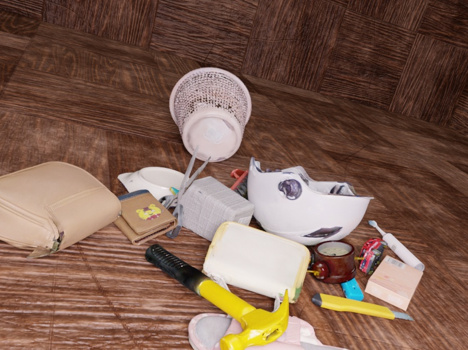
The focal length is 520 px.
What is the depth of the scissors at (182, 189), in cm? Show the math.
Opposite edges: (208, 157), (175, 237)
Real span parallel to the image plane ≈ 15.7 cm
Span in the image = sqrt((208 - 175)^2 + (237 - 157)^2) = 87 px
Distance = focal length * real span / span in the image = 520 * 15.7 / 87 = 93.8 cm
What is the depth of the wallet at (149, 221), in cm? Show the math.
Opposite edges: (121, 195), (158, 236)
Real span parallel to the image plane ≈ 9.6 cm
Span in the image = sqrt((158 - 121)^2 + (236 - 195)^2) = 55 px
Distance = focal length * real span / span in the image = 520 * 9.6 / 55 = 90.8 cm
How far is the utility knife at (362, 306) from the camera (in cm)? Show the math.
Opposite edges: (311, 298), (413, 319)
Real span parallel to the image plane ≈ 17.7 cm
Span in the image = sqrt((413 - 311)^2 + (319 - 298)^2) = 104 px
Distance = focal length * real span / span in the image = 520 * 17.7 / 104 = 88.5 cm
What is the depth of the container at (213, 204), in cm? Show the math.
Opposite edges: (189, 187), (247, 225)
Real span parallel to the image plane ≈ 13.2 cm
Span in the image = sqrt((247 - 189)^2 + (225 - 187)^2) = 69 px
Distance = focal length * real span / span in the image = 520 * 13.2 / 69 = 99.5 cm
